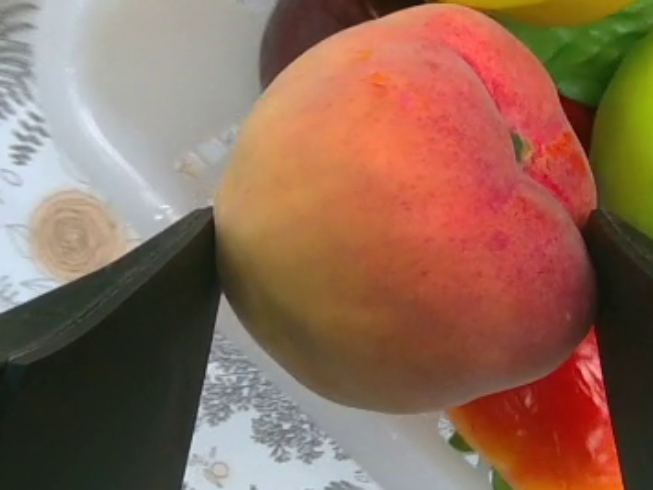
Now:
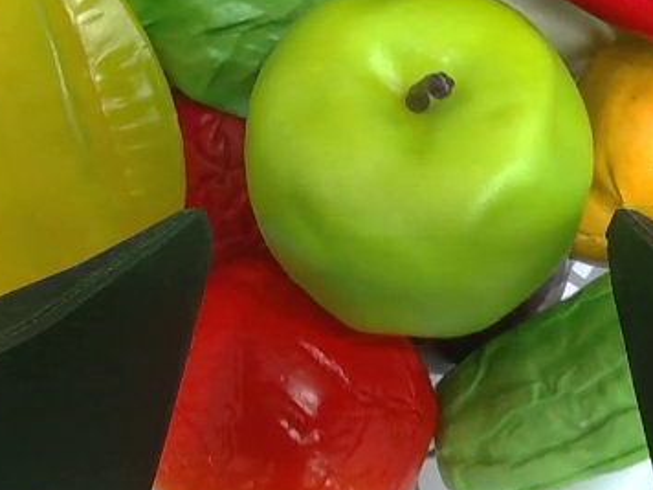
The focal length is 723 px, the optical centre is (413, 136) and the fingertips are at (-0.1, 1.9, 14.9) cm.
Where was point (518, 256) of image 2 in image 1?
out of view
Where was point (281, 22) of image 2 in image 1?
[630, 16]
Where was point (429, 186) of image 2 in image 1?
out of view
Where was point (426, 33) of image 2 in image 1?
out of view
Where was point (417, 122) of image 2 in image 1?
out of view
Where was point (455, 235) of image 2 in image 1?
out of view
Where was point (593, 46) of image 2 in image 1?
out of view
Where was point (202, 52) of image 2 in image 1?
[550, 30]
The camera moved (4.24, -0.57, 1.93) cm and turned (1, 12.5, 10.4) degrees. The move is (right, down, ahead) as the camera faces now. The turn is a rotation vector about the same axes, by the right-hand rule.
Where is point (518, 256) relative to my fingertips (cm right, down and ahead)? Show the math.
Match in image 1: out of view, so can't triangulate
Depth ~ 14.3 cm
Right of the camera = (x - centre x) * depth / focal length = (518 - 413) * 14.3 / 723 = 2.1 cm
Down from the camera = (y - centre y) * depth / focal length = (256 - 136) * 14.3 / 723 = 2.4 cm
Offset = (right, down, depth) - fingertips = (2.1, 2.4, 14.3) - (-0.1, 1.9, 14.9) = (2.2, 0.5, -0.6) cm
Between the fingers? maybe
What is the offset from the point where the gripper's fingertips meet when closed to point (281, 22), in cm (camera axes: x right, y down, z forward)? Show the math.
Match in image 1: (630, 16)
Lens distortion: small
Without the rotation = (630, 16) rotated by (-1, -12.5, -10.4) degrees = (444, 11)
Parallax in x = 444 - 281 = 163 px
Pixels from centre = 444 - 413 = 31 px
Depth = (focal length * move right - pixels from centre * move ahead) / parallax = (723 * 4.24 - 31 * 1.93) / 163 = (3065.52 - 59.83) / 163 = 3005.69 / 163 = 18.4 cm
Right of the camera = (x - centre x) * depth / focal length = (281 - 413) * 18.4 / 723 = -3.4 cm
Down from the camera = (y - centre y) * depth / focal length = (22 - 136) * 18.4 / 723 = -2.9 cm
Offset = (right, down, depth) - fingertips = (-3.4, -2.9, 18.4) - (-0.1, 1.9, 14.9) = (-3.3, -4.8, 3.5) cm
Between the fingers? no
